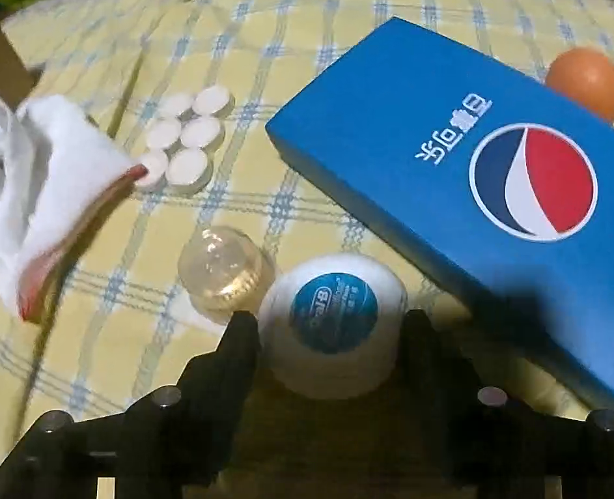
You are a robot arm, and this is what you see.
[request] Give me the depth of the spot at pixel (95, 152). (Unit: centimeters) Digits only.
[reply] 15.4
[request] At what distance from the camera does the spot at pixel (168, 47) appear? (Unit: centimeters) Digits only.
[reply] 19.9
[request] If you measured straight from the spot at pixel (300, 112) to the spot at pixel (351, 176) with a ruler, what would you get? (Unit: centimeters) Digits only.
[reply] 3.5
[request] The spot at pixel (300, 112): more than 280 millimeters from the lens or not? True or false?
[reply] false
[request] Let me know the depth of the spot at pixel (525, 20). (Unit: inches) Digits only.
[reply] 7.0
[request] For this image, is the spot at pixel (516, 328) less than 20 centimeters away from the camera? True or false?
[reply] true
